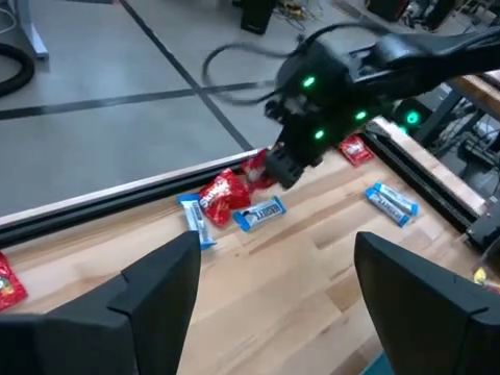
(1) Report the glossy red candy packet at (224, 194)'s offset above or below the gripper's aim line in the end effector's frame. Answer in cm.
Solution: down by 12.8
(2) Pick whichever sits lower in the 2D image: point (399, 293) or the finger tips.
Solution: point (399, 293)
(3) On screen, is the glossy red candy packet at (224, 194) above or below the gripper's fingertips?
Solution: above
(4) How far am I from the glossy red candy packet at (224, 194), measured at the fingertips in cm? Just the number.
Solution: 41.5
